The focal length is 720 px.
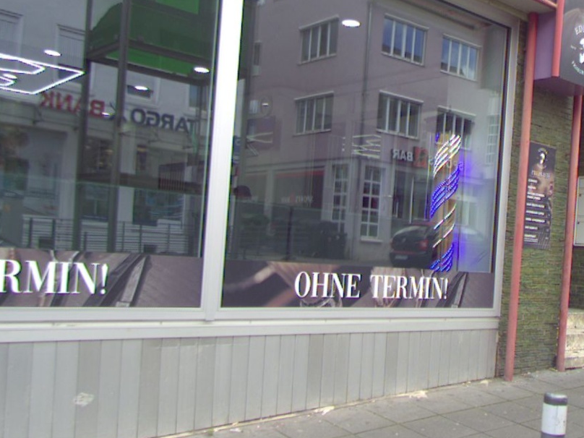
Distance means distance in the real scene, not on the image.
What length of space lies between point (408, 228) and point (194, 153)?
21.9ft

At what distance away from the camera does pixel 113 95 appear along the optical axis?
12.2m

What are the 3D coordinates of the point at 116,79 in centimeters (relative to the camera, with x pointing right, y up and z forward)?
(-254, 196, 1092)

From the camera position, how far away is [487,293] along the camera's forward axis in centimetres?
613

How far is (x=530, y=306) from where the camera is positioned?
256 inches

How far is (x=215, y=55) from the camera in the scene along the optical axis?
467cm

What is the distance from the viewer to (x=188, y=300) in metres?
4.53

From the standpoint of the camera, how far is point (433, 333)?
5.73 metres

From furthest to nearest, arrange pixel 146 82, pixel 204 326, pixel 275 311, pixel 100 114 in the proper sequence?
pixel 146 82 → pixel 100 114 → pixel 275 311 → pixel 204 326

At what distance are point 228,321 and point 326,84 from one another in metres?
5.87

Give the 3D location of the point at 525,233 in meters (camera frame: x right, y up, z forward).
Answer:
(2.13, -0.13, 6.36)

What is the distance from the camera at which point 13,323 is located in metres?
4.00

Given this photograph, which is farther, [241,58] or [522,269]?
[522,269]

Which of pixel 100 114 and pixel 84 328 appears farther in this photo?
pixel 100 114

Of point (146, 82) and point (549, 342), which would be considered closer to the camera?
point (549, 342)

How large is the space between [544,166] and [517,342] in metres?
1.60

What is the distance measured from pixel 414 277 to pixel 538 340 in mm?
1700

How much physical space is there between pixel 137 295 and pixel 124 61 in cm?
602

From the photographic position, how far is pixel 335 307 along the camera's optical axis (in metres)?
5.15

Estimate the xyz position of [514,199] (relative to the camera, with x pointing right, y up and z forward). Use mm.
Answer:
(1997, 169, 6251)

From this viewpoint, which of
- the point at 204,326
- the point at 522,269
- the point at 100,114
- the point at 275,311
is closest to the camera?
the point at 204,326

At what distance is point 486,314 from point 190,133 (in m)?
7.25

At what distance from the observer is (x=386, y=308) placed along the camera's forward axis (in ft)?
17.8
